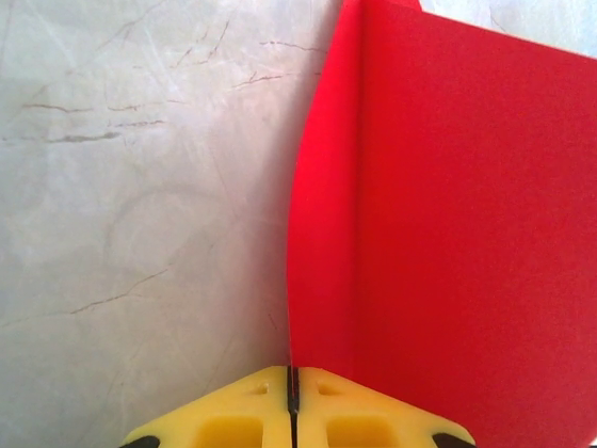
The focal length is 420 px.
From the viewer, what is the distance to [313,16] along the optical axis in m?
0.090

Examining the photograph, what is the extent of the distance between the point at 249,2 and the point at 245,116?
0.070ft

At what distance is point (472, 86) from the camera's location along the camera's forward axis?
0.282 feet

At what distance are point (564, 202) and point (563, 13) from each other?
0.422 ft

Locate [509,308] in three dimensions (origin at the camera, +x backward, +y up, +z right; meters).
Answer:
(-0.092, -0.019, 0.046)

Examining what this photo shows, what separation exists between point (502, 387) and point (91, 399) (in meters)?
0.088

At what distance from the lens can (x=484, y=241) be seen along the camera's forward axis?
0.091 meters

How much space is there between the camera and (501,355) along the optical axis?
95 millimetres

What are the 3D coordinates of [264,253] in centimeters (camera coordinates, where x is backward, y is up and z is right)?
(-9.0, -0.6, -0.7)

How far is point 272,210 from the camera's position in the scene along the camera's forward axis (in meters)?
0.090

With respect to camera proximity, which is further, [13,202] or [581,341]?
[581,341]

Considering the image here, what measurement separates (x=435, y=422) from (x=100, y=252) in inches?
2.39

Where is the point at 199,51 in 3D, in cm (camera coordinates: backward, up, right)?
(-7.5, 3.1, -1.8)

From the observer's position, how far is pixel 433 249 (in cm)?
9.5

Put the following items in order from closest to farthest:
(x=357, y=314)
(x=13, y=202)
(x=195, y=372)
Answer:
(x=13, y=202) → (x=195, y=372) → (x=357, y=314)

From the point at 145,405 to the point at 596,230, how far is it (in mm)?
94

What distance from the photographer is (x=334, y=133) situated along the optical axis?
9.4 cm

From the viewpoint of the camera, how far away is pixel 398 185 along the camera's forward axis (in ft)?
0.316

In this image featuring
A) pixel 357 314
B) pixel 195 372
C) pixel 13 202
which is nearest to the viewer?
pixel 13 202

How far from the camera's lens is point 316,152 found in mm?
92

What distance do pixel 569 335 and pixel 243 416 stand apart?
71mm

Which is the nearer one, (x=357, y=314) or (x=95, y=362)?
(x=95, y=362)
